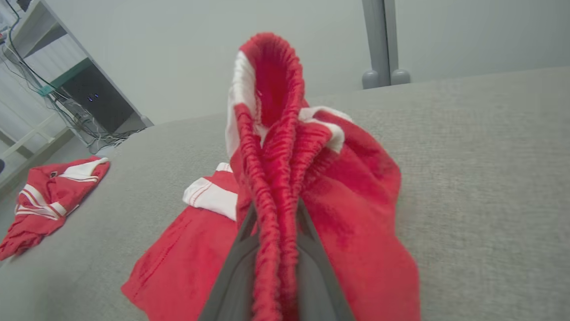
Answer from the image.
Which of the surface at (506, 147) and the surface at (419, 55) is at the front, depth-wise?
The surface at (506, 147).
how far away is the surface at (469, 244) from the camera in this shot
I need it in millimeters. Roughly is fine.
140 mm.
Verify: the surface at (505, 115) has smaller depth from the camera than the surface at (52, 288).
Yes.
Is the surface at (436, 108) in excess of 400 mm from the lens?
No.
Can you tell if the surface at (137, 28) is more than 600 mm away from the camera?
Yes.
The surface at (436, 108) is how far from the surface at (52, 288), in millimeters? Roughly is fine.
465 mm.
